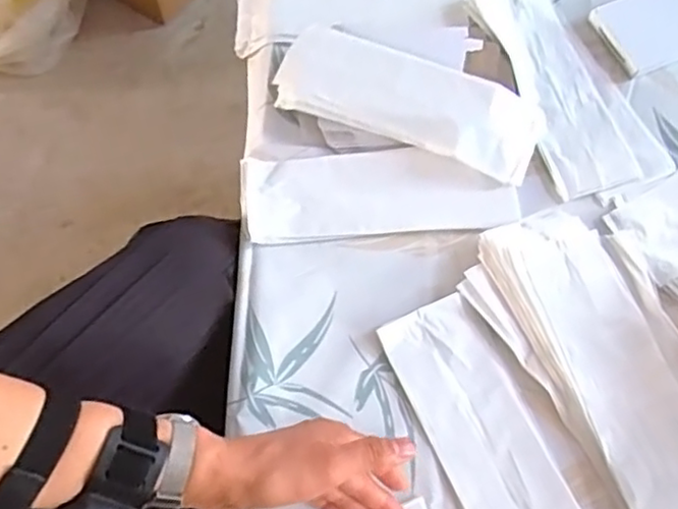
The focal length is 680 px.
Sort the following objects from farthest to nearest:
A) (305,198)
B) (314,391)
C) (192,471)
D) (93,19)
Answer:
(93,19), (305,198), (314,391), (192,471)

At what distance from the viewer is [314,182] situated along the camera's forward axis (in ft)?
2.138

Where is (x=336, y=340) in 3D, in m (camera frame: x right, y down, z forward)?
(-0.002, 0.075, 0.596)

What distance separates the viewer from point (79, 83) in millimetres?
1300

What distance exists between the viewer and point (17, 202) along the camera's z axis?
3.990 ft

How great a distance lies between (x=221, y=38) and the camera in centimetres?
130.7

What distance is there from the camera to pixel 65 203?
1209 millimetres

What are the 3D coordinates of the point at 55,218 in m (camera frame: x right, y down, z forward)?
(-0.496, -0.063, 1.191)

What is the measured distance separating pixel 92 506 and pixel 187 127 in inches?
37.74

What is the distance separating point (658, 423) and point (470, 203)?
245 mm

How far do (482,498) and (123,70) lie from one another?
1.083 meters

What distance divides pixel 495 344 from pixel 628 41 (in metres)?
0.366

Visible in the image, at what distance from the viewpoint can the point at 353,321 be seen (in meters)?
0.602

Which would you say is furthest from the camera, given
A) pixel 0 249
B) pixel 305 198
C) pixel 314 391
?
pixel 0 249

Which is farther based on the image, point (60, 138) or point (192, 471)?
point (60, 138)

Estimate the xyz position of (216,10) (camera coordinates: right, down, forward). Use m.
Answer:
(-0.239, -0.475, 1.328)

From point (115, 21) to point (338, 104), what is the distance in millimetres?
847

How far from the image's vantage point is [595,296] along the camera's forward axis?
586 mm

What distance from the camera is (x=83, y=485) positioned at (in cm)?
38.4

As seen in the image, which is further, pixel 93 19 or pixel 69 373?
pixel 93 19

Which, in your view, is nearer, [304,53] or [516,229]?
[516,229]

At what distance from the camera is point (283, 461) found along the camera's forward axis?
421 mm

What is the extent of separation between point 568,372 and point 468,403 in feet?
0.280
